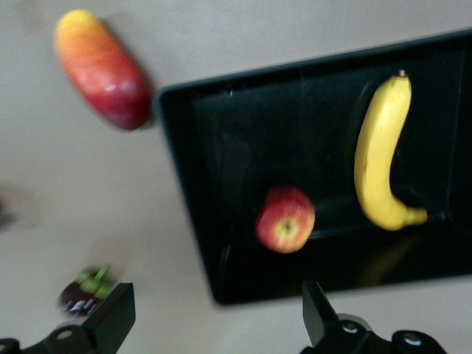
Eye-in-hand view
Farther from the gripper's fingertips: the apple or the banana? Answer in JSON.
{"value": "banana"}
To come in line with the gripper, should the box at x=185, y=147 be moved right or left in this photo? Answer in JSON.
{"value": "right"}
In the displayed image, does the box at x=185, y=147 lie down or up relative to the apple? Answer in JSON.
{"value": "up"}
If the camera-carrying gripper advances 5 cm, do the fingertips stop short of the point even with the box at x=185, y=147? Answer in JSON.
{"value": true}
